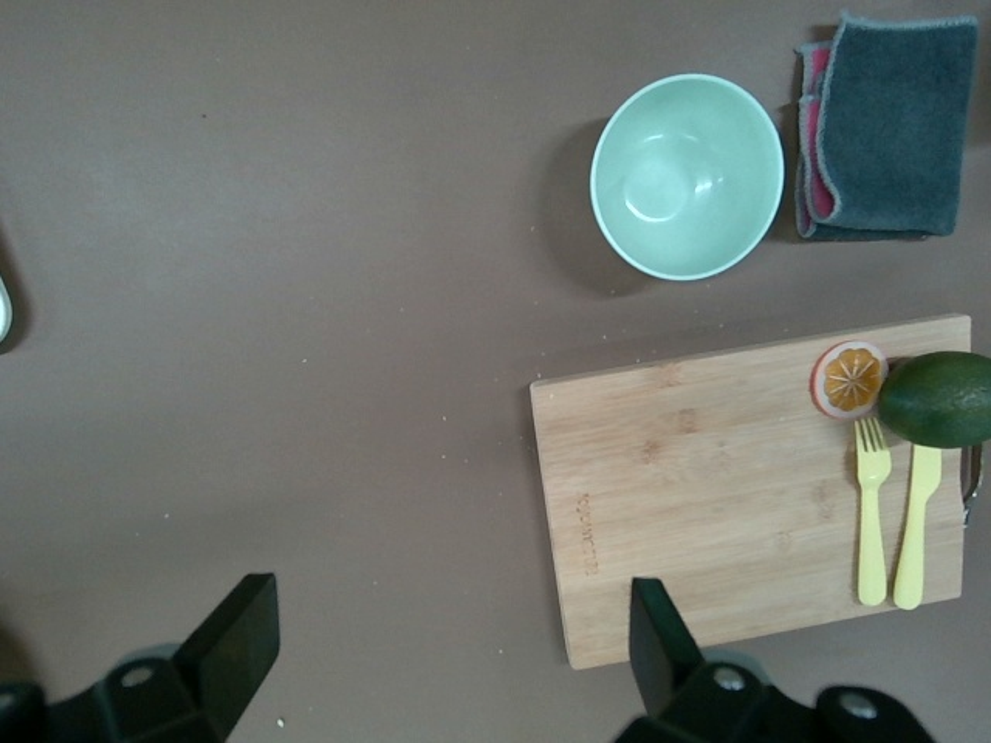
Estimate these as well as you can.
1. Horizontal and vertical move so the jaws point at the avocado at 934,398? Round it.
30 centimetres right, 2 centimetres up
2. In end-effector terms, how much left/right and up/down until the tool tip points at the green bowl at 689,158? Round it.
14 centimetres right, 17 centimetres up
3. Along the approach direction, how far is the avocado at 934,398 past the fingertips? Round it.
about 23 centimetres
